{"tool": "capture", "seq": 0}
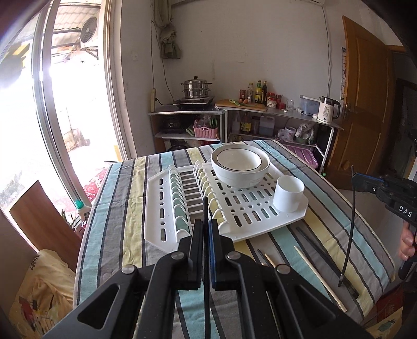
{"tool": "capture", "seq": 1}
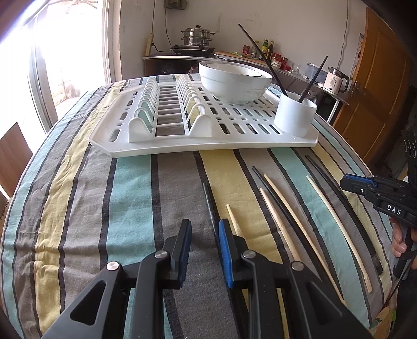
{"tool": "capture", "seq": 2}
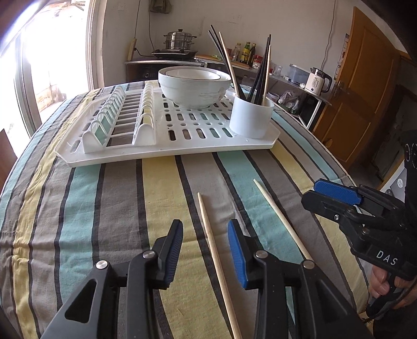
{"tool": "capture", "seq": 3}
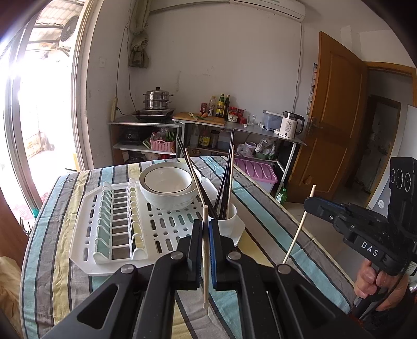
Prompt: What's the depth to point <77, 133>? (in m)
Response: 0.976m

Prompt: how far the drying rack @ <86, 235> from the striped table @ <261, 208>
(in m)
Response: 0.466m

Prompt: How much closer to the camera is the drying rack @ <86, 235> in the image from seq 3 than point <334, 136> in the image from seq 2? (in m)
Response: 0.954m

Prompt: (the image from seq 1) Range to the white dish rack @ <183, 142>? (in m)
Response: 0.191m

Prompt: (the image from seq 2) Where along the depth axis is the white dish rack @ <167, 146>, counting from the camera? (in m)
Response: 0.209m

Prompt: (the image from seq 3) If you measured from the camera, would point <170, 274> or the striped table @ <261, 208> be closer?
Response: Point <170, 274>

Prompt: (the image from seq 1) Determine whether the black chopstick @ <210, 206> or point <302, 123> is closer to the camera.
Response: The black chopstick @ <210, 206>

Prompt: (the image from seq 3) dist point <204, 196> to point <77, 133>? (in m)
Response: 1.335m

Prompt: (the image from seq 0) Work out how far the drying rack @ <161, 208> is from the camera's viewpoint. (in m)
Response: 0.370m

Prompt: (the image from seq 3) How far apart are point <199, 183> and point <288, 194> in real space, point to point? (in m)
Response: 1.609m

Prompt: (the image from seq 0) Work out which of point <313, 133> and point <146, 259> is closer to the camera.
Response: Point <146, 259>

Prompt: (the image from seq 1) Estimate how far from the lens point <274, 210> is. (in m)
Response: 0.149m

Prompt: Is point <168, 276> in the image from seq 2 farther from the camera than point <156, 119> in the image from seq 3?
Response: No

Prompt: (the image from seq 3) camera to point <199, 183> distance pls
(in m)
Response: 0.325m

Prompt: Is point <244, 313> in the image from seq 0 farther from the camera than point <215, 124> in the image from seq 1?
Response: No

